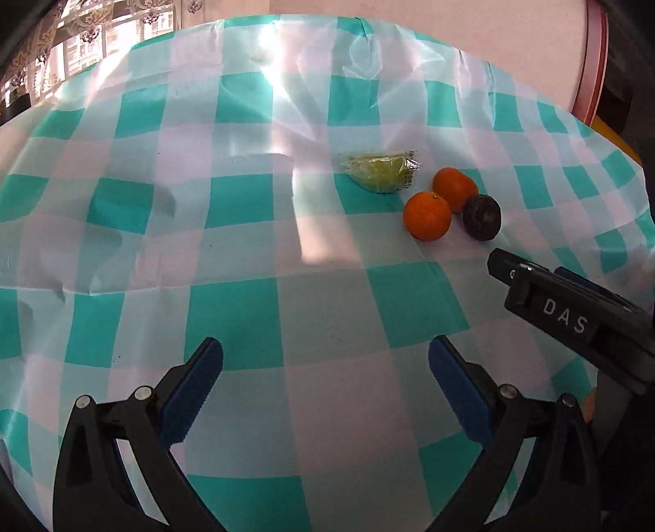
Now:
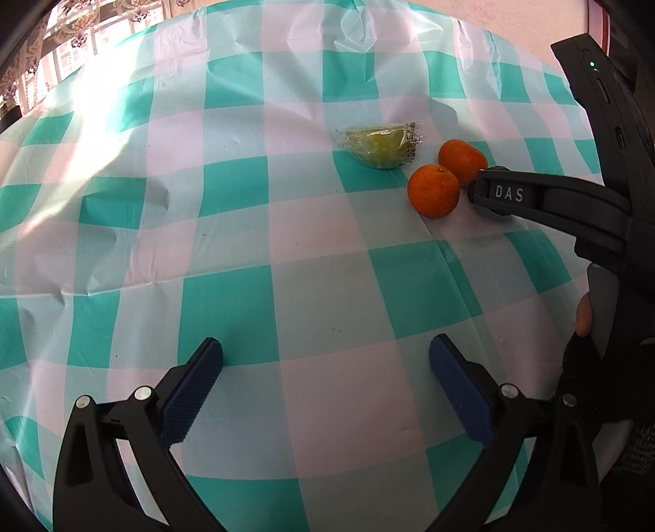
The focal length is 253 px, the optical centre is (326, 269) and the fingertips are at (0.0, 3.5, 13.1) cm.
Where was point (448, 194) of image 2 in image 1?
[440, 220]
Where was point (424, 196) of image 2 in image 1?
[418, 221]
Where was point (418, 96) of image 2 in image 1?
[417, 124]
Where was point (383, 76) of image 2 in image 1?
[386, 103]
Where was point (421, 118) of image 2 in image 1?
[418, 146]
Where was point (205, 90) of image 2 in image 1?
[216, 103]
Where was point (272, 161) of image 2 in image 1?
[277, 179]
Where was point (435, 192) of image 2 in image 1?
[429, 217]
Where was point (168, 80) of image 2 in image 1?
[181, 89]
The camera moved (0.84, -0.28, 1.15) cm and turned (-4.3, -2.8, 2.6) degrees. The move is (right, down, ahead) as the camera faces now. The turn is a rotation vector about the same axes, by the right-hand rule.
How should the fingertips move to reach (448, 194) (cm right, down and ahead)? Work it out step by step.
In image 1: (440, 220)
Lens distortion: too large to triangulate
Depth by eye ≈ 14.5 cm
Right of the camera ≈ 7.9 cm
Down from the camera ≈ -4.8 cm
Offset = (right, down, depth) - fingertips = (7.9, -4.8, 14.5) - (0.0, 3.5, 13.1) = (7.9, -8.3, 1.4) cm
Between the fingers? no
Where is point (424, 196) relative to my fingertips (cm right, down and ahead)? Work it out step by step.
In image 1: (418, 221)
Lens distortion: small
Without the rotation = (418, 221) rotated by (4.3, 2.8, -2.6) degrees = (431, 195)
Disparity in x = 431 - 424 = 7 px, too small to triangulate
Depth by eye ≈ 15.0 cm
Right of the camera ≈ 6.3 cm
Down from the camera ≈ -4.7 cm
Offset = (right, down, depth) - fingertips = (6.3, -4.7, 15.0) - (0.0, 3.5, 13.1) = (6.3, -8.2, 1.9) cm
Between the fingers? no
